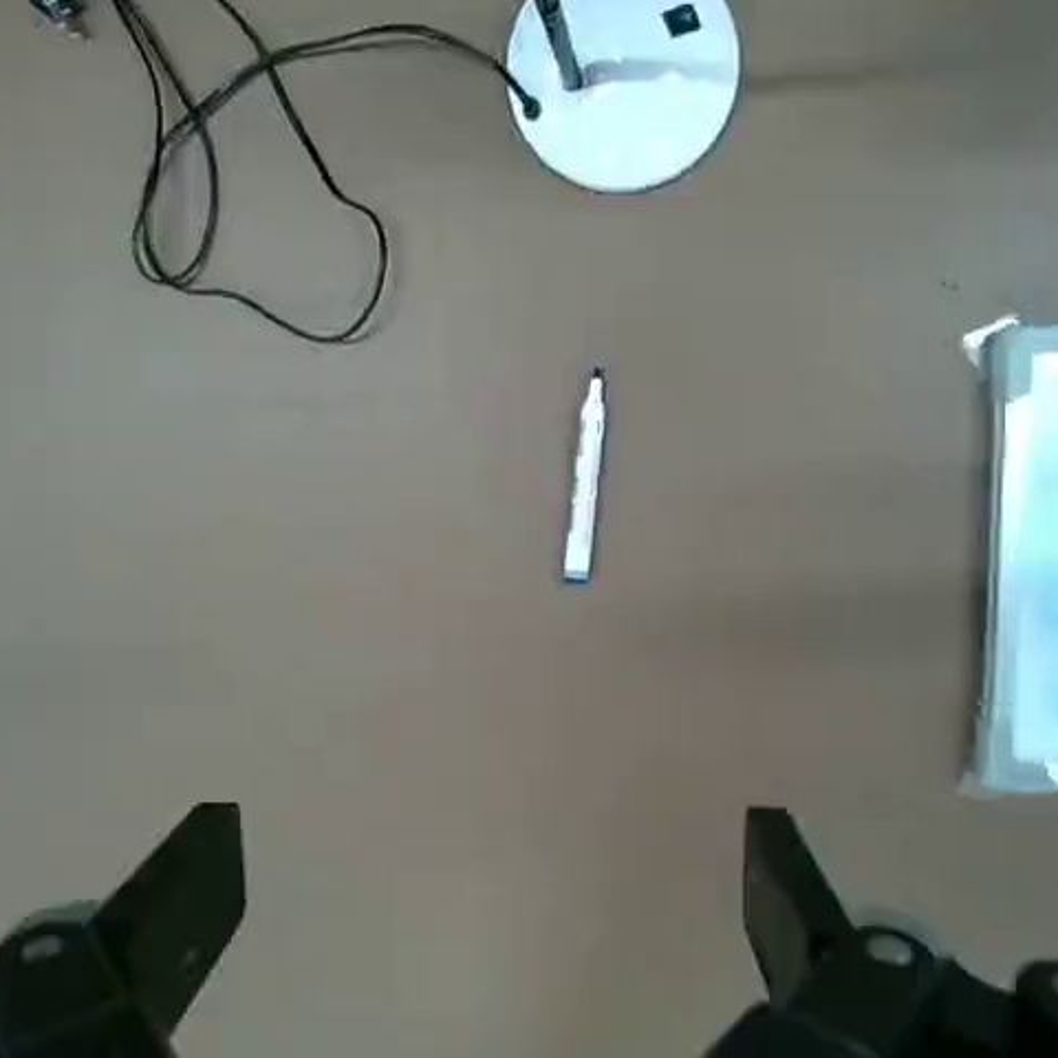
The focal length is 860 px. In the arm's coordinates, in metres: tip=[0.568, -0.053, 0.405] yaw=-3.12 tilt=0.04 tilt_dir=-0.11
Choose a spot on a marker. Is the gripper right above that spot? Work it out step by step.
Marker: at (596, 402)
Where the gripper would land: (564, 542)
Error right in the image ≈ 0.020 m
Error up in the image ≈ 0.091 m
Image right, in the arm's axes = (cos(yaw), sin(yaw)) = (cos(-3.12), sin(-3.12)) = (-1.000, -0.022)
Image up, in the arm's axes = (-sin(yaw), cos(yaw)) = (0.022, -1.000)
Move = error right × image right + error up × image up = 0.020 × (-1.000, -0.022) + 0.091 × (0.022, -1.000) = (-0.018, -0.091) m
Goal = tip + move = (0.568, -0.053) + (-0.018, -0.091) = (0.550, -0.144) m
Length of the move = √((-0.018)² + (-0.091)²) = 0.093 m
Lined up (within 0.02 m)? 0.093 ≥ 0.02, so no
